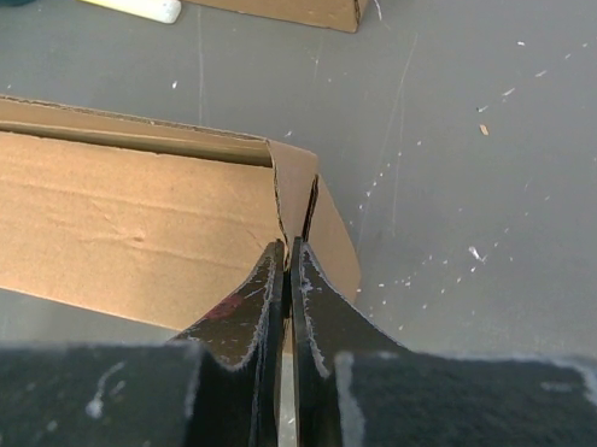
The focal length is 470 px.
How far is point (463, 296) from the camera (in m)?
0.307
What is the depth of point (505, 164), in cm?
32.7
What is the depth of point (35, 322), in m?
0.360
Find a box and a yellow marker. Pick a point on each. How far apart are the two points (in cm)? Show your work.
Box: at (128, 217), depth ≈ 18.5 cm
Yellow marker: at (161, 9), depth ≈ 41.3 cm
Offset across the image ≈ 17.8 cm
Depth offset = 41.3 − 18.5 = 22.8 cm
Total distance = √(offset across the image² + depth offset²) = √(17.8² + 22.8²) = 28.9 cm
